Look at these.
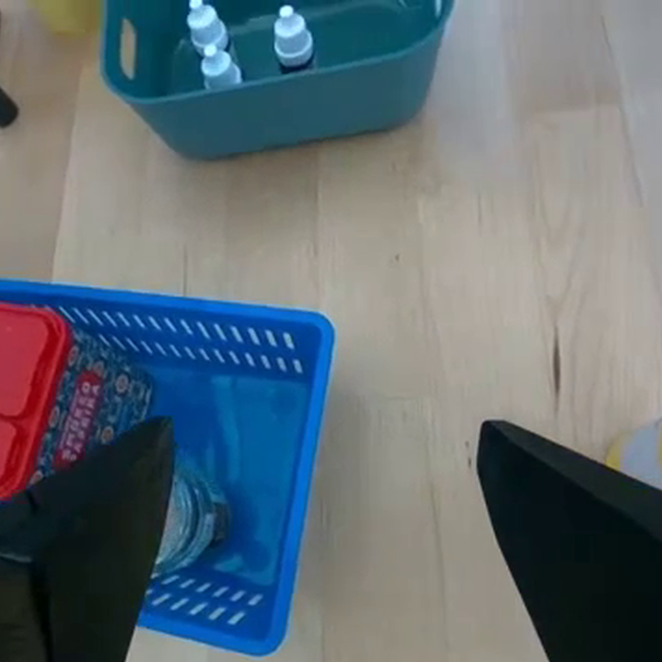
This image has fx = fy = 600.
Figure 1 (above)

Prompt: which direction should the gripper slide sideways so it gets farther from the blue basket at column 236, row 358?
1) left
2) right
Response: 2)

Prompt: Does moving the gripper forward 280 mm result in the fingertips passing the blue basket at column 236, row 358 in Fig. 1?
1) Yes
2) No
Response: 1)

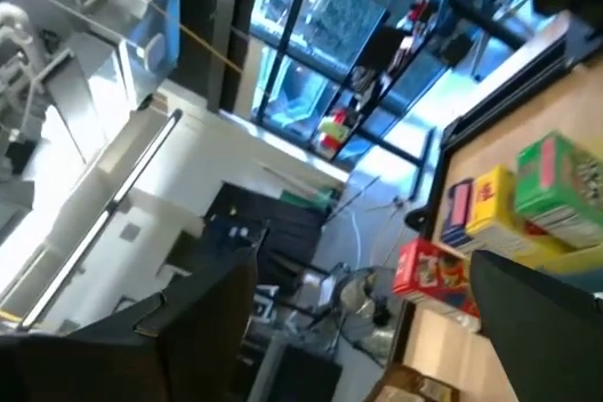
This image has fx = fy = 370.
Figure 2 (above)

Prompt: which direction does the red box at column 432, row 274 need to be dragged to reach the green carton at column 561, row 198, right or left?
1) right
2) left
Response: 1)

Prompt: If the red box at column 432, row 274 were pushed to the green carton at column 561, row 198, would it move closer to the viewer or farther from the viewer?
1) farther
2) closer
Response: 2)

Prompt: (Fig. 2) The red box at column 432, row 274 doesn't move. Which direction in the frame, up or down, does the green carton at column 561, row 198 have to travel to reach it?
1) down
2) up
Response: 1)

